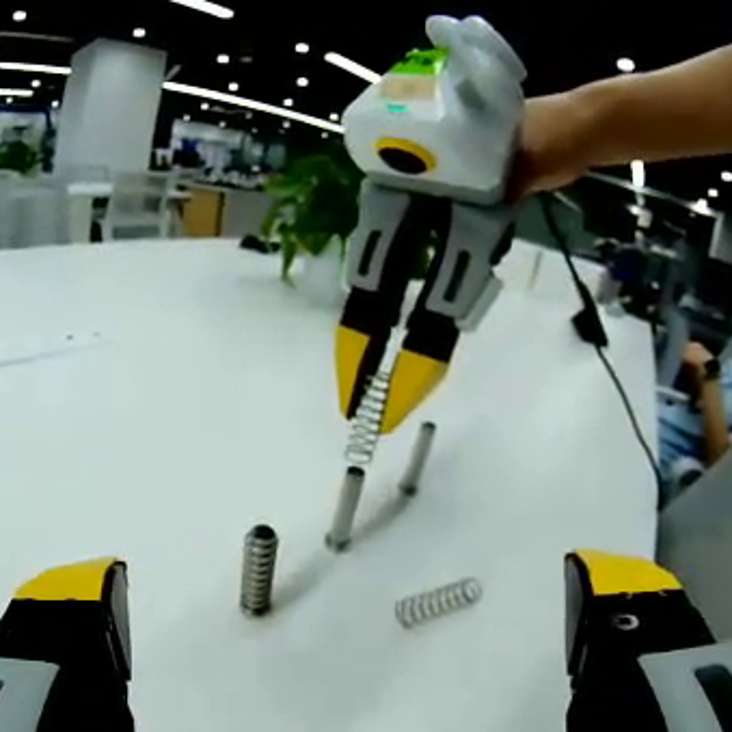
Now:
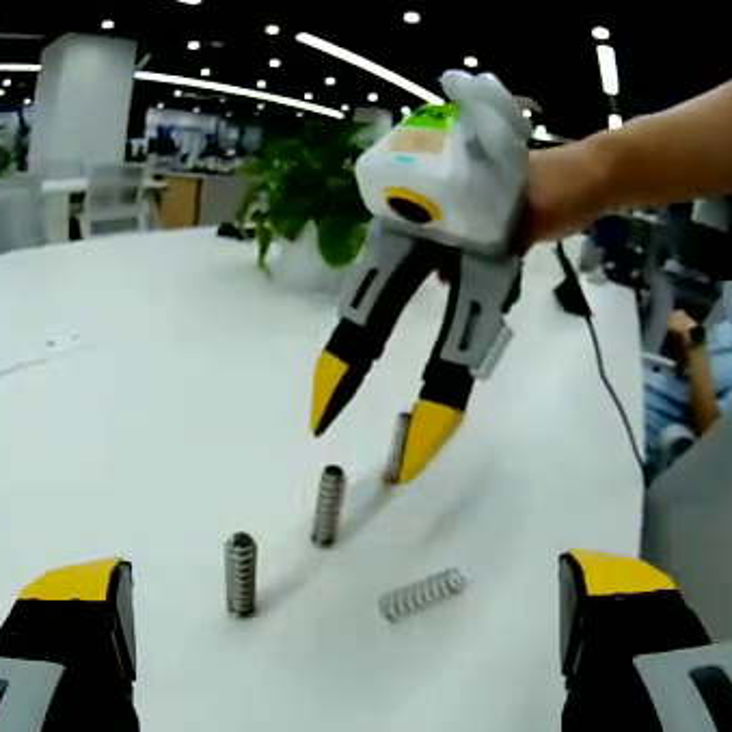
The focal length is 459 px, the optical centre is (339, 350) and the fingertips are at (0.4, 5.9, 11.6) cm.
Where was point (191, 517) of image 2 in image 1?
[202, 518]
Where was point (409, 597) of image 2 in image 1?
[425, 603]
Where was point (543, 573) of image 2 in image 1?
[551, 582]
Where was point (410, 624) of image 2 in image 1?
[424, 631]
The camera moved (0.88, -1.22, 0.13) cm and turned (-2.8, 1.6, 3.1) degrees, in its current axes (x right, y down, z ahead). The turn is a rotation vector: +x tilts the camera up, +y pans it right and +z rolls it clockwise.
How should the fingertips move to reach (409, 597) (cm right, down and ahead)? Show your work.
Match in image 1: (425, 603)
Lens distortion: too large to triangulate
Depth ≈ 23.1 cm
Right of the camera ≈ 4.0 cm
Down from the camera ≈ 14.0 cm
From the fingertips = (right, down, depth) - fingertips = (4.0, 14.0, 23.1) - (0.4, 5.9, 11.6) = (3.6, 8.1, 11.5) cm
If I closed now, would that point be between the fingertips? no
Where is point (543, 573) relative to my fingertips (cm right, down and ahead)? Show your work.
Match in image 1: (551, 582)
Lens distortion: too large to triangulate
Depth ≈ 26.0 cm
Right of the camera ≈ 13.7 cm
Down from the camera ≈ 14.9 cm
From the fingertips = (right, down, depth) - fingertips = (13.7, 14.9, 26.0) - (0.4, 5.9, 11.6) = (13.3, 9.0, 14.4) cm
If I closed now, would that point be between the fingertips? no
